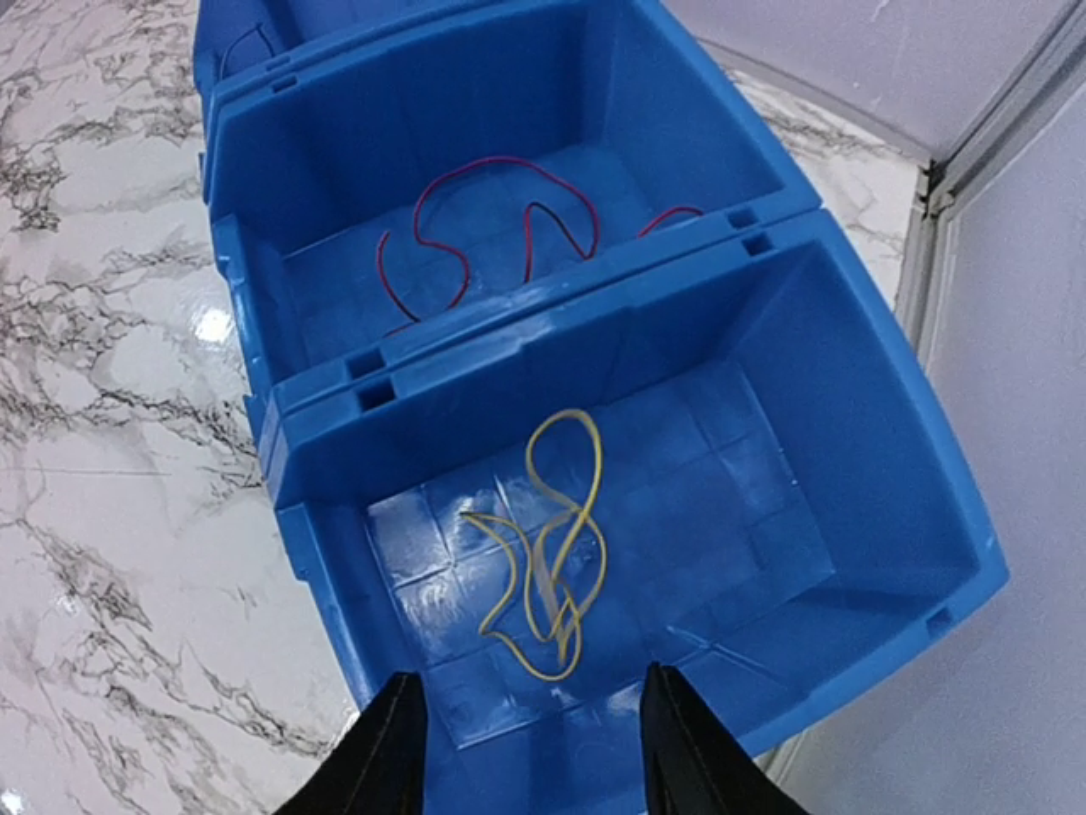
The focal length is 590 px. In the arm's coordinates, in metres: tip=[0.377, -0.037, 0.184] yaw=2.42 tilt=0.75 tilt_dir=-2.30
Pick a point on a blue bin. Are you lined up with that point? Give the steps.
Blue bin: pixel (793, 518)
Spot straight below the gripper: (532, 624)
Offset right in the image ≈ 0.129 m
Offset up in the image ≈ 0.043 m
Image right, in the arm's axes = (cos(yaw), sin(yaw)) = (cos(2.42), sin(2.42)) = (-0.751, 0.661)
Image up, in the arm's axes = (-sin(yaw), cos(yaw)) = (-0.661, -0.751)
Move = offset right × image right + offset up × image up = 0.129 × (-0.751, 0.661) + 0.043 × (-0.661, -0.751) = (-0.125, 0.053) m
Goal = tip + move = (0.377, -0.037) + (-0.125, 0.053) = (0.252, 0.016) m
Length of the move = √((-0.125)² + 0.053²) = 0.136 m
Lined up (within 0.02 m)? 0.136 ≥ 0.02, so no
